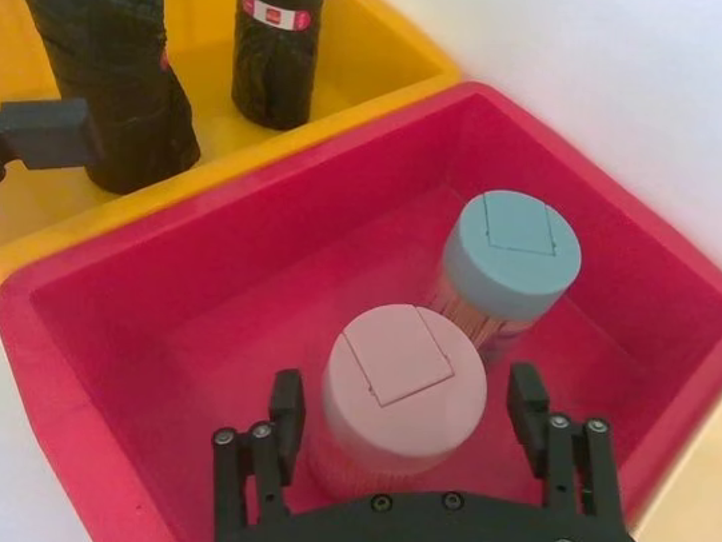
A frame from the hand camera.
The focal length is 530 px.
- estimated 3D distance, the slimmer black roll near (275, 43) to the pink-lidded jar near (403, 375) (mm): 189
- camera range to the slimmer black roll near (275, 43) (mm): 262
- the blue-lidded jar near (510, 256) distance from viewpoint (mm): 184
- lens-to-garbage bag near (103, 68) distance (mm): 201
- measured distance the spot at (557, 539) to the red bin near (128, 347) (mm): 180
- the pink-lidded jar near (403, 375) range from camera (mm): 153
